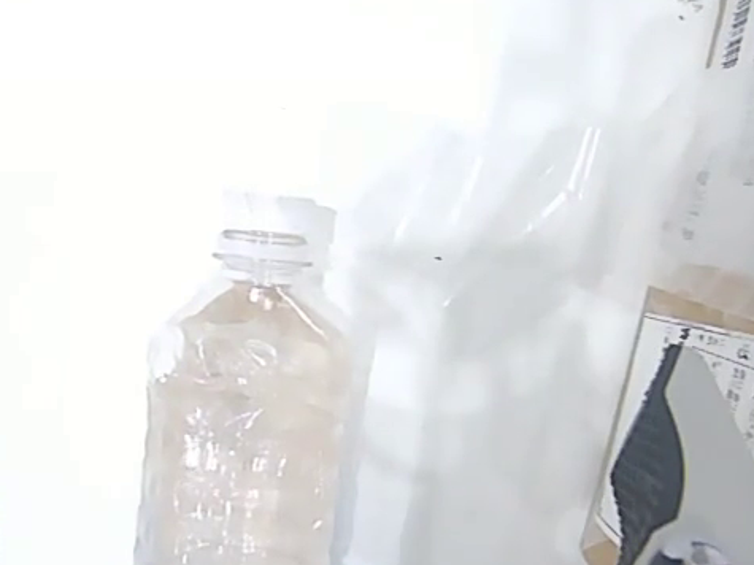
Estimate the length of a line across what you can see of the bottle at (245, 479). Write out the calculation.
True size ≈ 6.9 cm
Endpoints: (143, 470), (336, 487)
Apparent size = √((336 − 143)² + (487 − 470)²) = 194 px
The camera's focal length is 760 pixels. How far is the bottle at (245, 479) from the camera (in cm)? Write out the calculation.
Distance from the camera = focal length × true size ÷ apparent size = 760 × 6.9 ÷ 194 = 27.0 cm
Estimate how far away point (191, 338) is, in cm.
26.4
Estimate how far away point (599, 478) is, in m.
0.280
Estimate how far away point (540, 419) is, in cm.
27.8
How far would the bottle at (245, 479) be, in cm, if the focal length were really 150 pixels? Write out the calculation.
Distance from the camera = focal length × true size ÷ apparent size = 150 × 6.9 ÷ 194 = 5.3 cm
